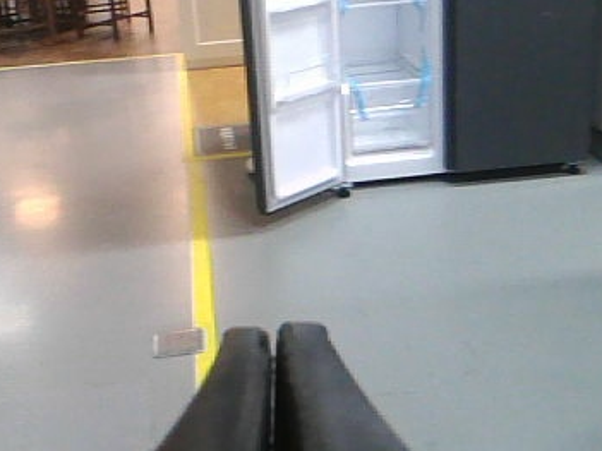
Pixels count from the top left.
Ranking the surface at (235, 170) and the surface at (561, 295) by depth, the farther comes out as the surface at (235, 170).
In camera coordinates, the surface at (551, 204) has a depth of 2.7 m.
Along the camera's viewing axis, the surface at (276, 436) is 0.1 m out.
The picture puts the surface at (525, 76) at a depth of 2.8 m.
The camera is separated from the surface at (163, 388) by 1.8 m.
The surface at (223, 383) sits 0.1 m from the camera.
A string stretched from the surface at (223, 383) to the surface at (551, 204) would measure 2.7 m.
